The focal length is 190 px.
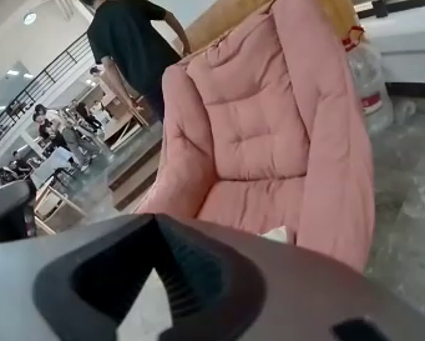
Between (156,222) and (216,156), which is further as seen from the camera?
(216,156)

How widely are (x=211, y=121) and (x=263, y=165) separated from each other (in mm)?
246

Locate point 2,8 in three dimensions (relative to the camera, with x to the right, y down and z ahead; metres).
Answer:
(-2.306, -1.758, 0.709)

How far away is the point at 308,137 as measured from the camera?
1.665 feet

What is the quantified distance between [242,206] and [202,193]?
0.140 m

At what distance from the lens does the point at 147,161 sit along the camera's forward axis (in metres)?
2.063

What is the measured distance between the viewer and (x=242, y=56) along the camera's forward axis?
1.740 feet

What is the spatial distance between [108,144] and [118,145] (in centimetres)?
20.3

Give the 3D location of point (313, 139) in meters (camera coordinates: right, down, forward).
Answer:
(0.225, -0.059, 0.417)

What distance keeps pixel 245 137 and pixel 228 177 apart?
0.154 m

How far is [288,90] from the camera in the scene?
50.9 cm

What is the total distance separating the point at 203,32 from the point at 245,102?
1.414 m

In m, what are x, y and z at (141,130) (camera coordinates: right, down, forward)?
(-1.019, -0.562, 2.561)

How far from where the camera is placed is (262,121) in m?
0.600

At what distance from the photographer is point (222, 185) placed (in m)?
0.703

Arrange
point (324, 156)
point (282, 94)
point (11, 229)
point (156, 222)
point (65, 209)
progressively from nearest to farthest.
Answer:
point (156, 222) → point (11, 229) → point (324, 156) → point (282, 94) → point (65, 209)

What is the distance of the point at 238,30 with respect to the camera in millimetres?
511

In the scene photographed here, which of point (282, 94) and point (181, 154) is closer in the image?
point (282, 94)

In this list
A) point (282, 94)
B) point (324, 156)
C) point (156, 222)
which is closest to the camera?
point (156, 222)

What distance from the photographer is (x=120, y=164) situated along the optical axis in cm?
222.9

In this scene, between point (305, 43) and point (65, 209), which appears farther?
point (65, 209)

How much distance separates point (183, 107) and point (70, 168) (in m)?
2.994

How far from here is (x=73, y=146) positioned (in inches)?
101.96
